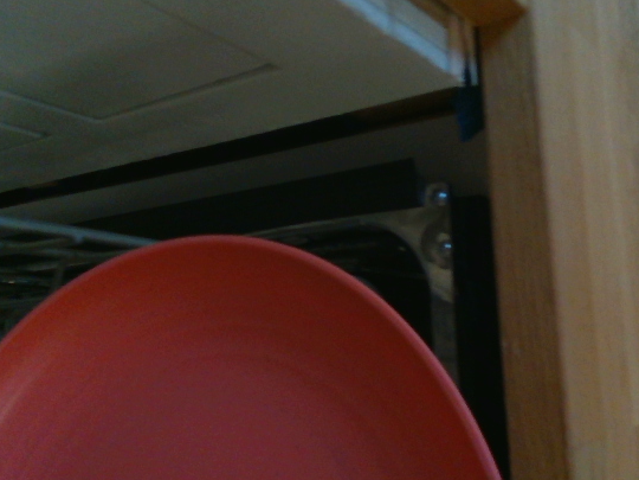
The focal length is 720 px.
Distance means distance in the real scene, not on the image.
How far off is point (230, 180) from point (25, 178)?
0.146 metres

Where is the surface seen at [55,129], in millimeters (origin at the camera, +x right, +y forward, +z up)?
(-143, 394, 60)

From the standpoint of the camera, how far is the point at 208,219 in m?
0.465

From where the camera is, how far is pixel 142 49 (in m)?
0.296

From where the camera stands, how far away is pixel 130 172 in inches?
19.20

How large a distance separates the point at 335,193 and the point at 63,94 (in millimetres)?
149

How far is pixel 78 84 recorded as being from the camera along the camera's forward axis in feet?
1.092

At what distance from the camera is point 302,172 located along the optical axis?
42.2 centimetres

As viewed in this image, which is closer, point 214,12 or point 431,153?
point 214,12

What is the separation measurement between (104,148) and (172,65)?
0.134 m

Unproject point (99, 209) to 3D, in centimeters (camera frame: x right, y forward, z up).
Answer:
(-15.9, 52.7, 2.2)

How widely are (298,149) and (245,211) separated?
2.41 inches

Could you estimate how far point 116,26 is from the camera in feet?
0.911

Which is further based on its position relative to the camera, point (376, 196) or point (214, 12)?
point (376, 196)

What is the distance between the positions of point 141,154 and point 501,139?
23.1 cm

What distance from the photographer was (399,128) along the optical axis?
378 millimetres

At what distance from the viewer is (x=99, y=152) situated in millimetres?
435

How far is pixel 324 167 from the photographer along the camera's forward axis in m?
0.412

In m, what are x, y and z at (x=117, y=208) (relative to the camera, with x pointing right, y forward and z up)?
(-0.144, 0.518, 0.023)

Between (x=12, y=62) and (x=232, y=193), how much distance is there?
6.59 inches
